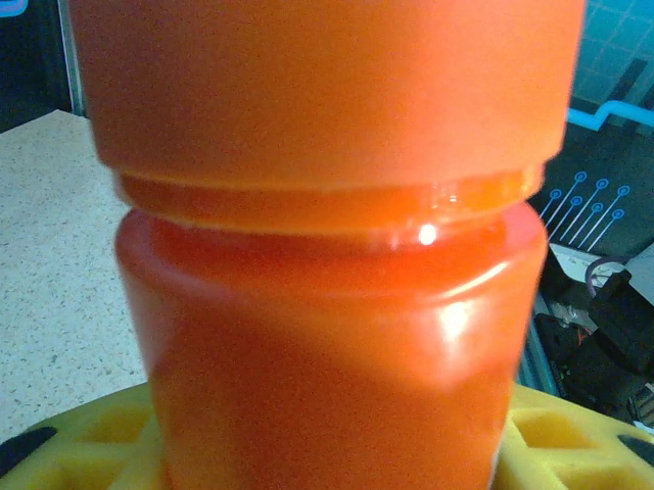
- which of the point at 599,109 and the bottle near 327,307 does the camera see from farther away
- The point at 599,109 lies farther out.
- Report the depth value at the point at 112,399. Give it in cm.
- Somewhere near 7.0 cm.
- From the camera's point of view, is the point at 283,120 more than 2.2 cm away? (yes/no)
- yes
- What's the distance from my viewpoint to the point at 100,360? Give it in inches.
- Looks like 12.8 in.
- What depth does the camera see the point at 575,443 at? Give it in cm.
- It's 6.3 cm away.
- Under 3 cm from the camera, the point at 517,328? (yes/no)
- no
